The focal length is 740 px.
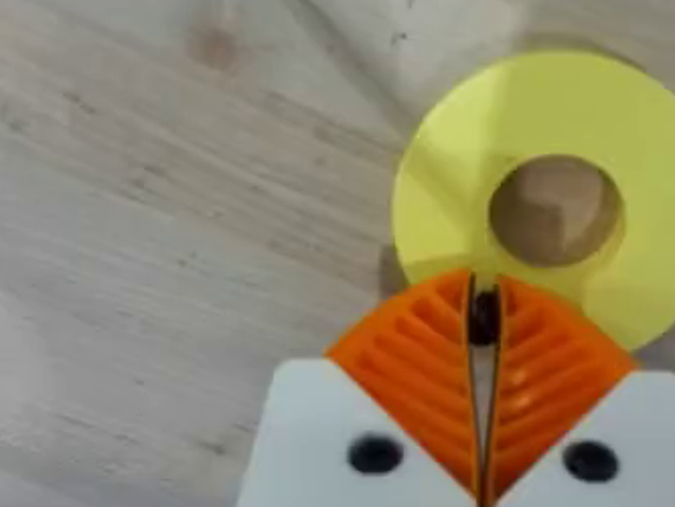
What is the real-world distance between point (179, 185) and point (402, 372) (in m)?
0.100

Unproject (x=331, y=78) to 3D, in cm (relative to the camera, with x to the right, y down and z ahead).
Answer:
(-0.1, -4.9, 21.0)

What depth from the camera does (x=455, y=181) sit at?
0.644ft

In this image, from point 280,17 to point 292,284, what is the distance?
0.259 ft

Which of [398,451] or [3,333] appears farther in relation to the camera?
[3,333]

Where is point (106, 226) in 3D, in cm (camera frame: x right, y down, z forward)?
(-6.9, -0.8, 23.9)

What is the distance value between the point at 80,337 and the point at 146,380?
25mm

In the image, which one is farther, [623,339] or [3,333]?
[3,333]

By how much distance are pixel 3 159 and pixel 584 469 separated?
19.2cm

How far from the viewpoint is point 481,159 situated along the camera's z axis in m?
0.193

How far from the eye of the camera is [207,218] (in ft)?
0.761

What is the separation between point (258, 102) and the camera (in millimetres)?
216

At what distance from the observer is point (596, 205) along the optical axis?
204mm

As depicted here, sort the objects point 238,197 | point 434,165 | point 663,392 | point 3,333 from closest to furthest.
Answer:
1. point 663,392
2. point 434,165
3. point 238,197
4. point 3,333

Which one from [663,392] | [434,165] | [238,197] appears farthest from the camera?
[238,197]

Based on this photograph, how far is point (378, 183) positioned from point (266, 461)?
0.322 feet

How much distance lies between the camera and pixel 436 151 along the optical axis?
0.195m

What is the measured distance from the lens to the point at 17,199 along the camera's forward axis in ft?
0.794

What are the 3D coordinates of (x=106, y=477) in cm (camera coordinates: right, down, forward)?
(-7.8, 7.7, 27.2)

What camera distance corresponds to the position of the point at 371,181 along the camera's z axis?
217 mm

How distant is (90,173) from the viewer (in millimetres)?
234
